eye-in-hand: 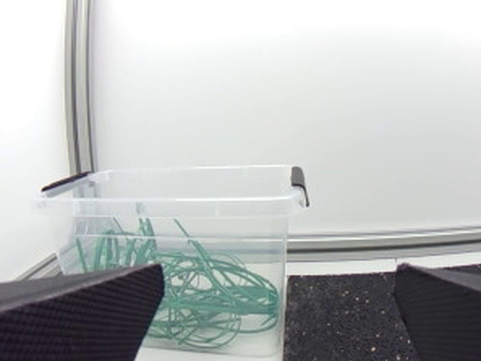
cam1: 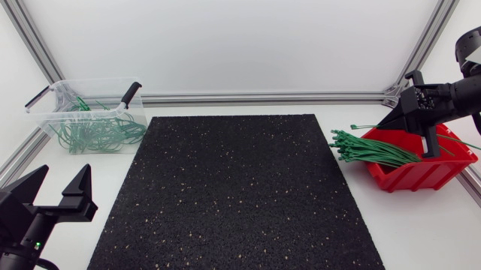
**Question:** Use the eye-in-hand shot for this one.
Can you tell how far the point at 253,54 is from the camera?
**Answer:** 59.9 cm.

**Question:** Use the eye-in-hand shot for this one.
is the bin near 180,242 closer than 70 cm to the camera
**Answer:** Yes.

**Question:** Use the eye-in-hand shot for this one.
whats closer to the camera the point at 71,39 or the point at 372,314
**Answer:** The point at 372,314.

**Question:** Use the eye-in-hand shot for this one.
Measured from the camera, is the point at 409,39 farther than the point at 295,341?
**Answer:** Yes.

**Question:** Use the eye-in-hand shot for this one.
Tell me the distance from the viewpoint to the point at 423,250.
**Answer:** 56.9 cm.

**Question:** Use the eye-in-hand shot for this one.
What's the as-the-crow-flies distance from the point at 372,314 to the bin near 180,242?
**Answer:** 24.0 cm.

